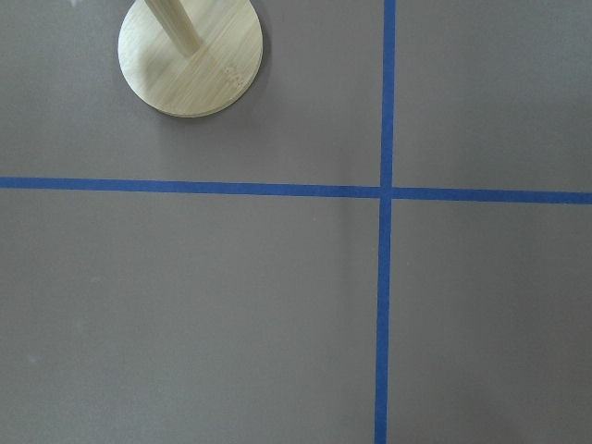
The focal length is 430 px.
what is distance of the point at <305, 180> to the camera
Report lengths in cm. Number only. 37.4
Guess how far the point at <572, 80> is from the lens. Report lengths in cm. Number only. 36.6
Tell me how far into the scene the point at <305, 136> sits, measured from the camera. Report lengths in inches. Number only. 14.8
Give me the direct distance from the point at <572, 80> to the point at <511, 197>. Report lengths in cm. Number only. 11.4
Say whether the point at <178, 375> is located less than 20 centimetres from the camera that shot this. no
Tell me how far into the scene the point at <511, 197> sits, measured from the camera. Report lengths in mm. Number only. 363
